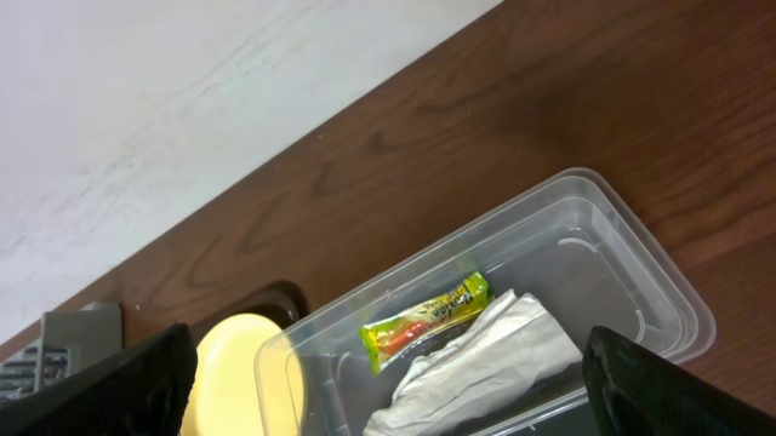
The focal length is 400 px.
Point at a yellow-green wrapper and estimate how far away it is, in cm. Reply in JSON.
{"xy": [389, 334], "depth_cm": 36.3}
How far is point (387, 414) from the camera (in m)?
0.35
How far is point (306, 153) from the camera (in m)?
0.54
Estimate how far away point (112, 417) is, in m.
0.07
